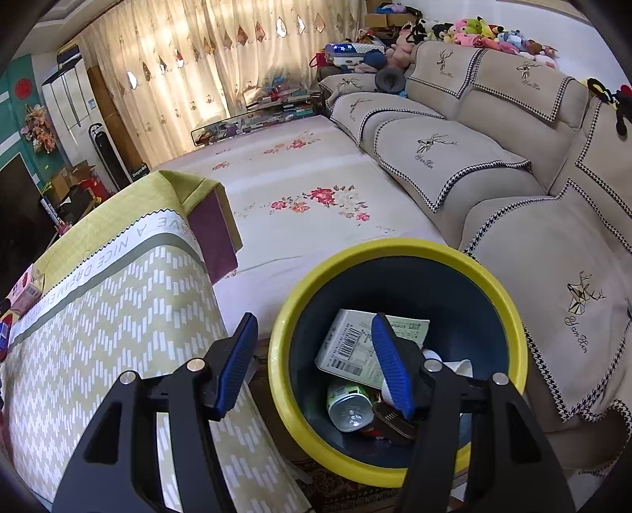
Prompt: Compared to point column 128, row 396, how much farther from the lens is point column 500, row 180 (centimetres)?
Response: 57.8 centimeters

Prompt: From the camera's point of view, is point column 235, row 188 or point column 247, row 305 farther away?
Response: point column 235, row 188

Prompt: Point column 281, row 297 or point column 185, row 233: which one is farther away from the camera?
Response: point column 281, row 297

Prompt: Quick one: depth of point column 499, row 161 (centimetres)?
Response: 65.8 centimeters

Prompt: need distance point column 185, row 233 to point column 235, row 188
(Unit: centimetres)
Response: 114.2 centimeters

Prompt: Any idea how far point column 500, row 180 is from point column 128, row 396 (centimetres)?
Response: 96.5 centimeters

